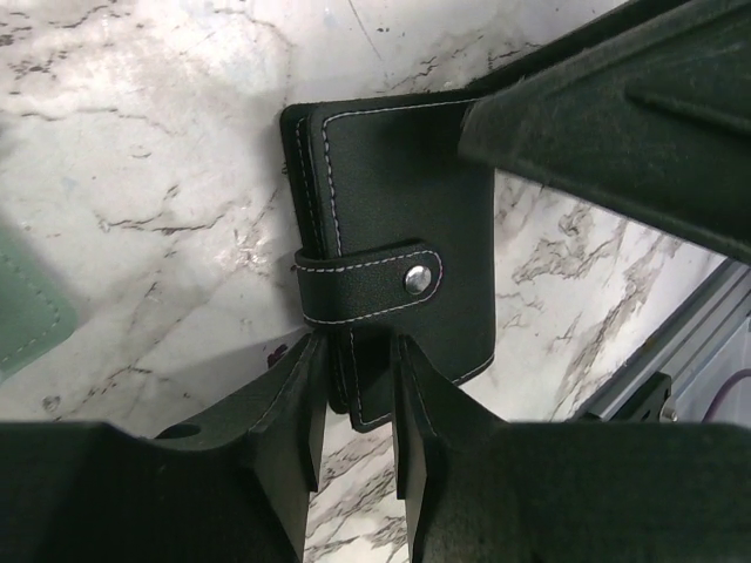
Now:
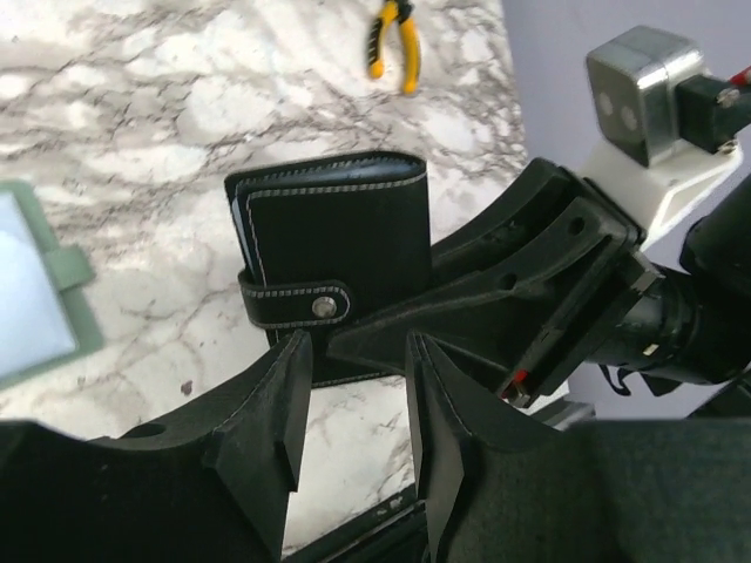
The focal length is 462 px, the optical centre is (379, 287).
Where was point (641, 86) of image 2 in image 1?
out of view
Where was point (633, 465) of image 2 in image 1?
on the gripper
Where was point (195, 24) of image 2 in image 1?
out of view
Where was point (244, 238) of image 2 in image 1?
moved
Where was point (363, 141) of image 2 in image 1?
out of view
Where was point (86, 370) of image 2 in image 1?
[55, 378]
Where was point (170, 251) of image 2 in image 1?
[188, 48]
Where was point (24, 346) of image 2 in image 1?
out of view
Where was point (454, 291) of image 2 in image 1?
moved
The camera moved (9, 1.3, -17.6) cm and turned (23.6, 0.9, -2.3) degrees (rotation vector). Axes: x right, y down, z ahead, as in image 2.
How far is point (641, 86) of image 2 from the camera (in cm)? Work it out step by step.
In image 1: out of view, so can't triangulate
Depth ≈ 15.6 cm
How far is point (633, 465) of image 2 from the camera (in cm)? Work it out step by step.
In image 1: it moves with the camera, so can't triangulate
Depth ≈ 3.2 cm
